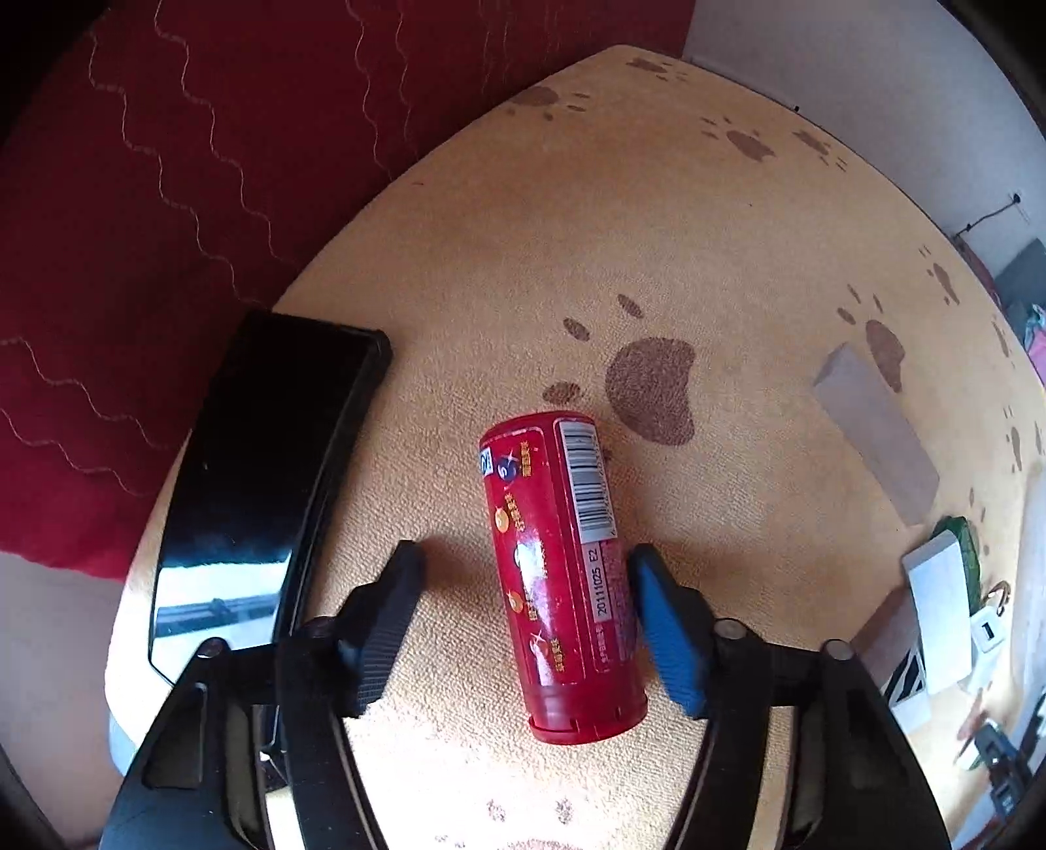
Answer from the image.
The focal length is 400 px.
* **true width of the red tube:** 0.034 m
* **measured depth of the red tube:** 0.096 m
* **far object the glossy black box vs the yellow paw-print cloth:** The yellow paw-print cloth
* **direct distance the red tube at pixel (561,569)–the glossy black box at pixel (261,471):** 0.107 m
